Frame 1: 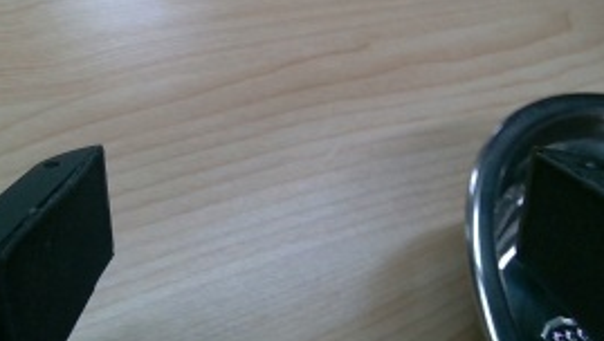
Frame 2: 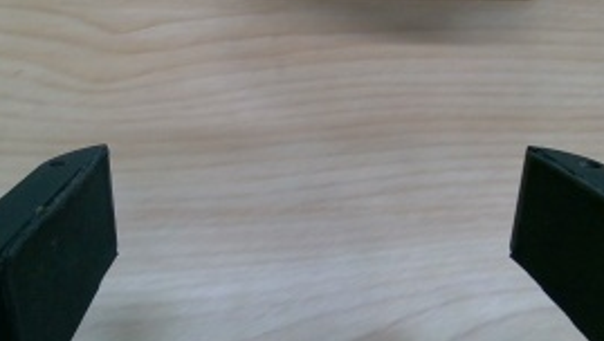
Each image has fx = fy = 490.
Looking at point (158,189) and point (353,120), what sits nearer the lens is point (158,189).
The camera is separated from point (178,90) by 161 mm.
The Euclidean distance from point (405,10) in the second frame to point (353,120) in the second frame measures 67 mm.
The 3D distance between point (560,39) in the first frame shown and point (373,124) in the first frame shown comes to 133 mm.
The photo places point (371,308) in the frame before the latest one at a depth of 151 mm.
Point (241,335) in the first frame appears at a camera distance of 137 mm.
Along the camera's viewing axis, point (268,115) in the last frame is 161 mm out.
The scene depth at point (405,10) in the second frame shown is 203 mm.
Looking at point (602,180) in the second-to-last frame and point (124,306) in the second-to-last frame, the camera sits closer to point (602,180) in the second-to-last frame.
